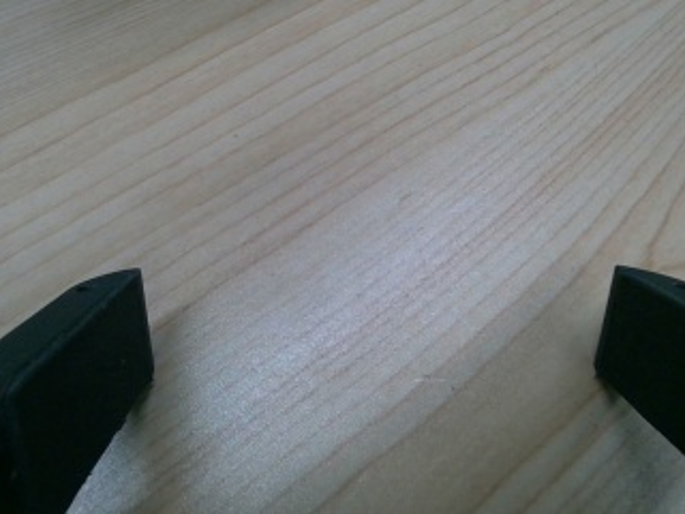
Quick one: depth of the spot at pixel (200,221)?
The spot at pixel (200,221) sits about 0.123 m away.
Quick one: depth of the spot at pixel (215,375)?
The spot at pixel (215,375) sits about 0.105 m away.
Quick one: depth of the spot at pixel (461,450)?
The spot at pixel (461,450) sits about 0.101 m away.
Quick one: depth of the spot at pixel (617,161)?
The spot at pixel (617,161) sits about 0.138 m away.
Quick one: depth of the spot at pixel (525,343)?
The spot at pixel (525,343) sits about 0.112 m away.
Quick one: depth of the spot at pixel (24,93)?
The spot at pixel (24,93) sits about 0.139 m away.
